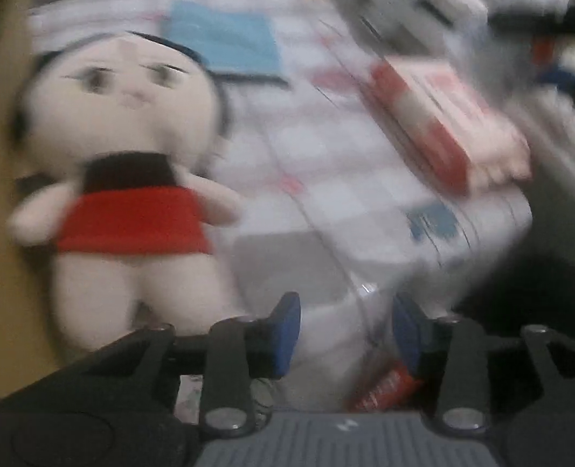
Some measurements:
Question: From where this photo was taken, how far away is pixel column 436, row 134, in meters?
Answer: In this image, the depth of pixel column 436, row 134 is roughly 0.392 meters.

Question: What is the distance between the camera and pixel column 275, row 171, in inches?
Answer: The range from the camera to pixel column 275, row 171 is 14.6 inches.

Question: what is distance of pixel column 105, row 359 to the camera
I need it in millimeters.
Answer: In this image, the depth of pixel column 105, row 359 is roughly 82 millimeters.

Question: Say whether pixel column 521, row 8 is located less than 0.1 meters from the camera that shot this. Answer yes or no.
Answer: no

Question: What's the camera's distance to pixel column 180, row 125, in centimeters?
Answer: From the lens, pixel column 180, row 125 is about 24.9 centimeters away.

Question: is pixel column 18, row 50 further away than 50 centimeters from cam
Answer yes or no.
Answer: no

